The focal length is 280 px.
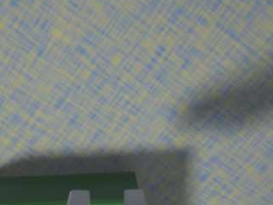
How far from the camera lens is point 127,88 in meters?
0.146

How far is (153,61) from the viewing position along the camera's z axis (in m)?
0.145

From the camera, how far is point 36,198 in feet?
0.414

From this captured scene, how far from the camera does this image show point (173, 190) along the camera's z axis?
0.160 metres

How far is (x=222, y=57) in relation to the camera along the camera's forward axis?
14.8cm

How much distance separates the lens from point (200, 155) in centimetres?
15.7

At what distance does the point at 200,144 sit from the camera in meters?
0.156
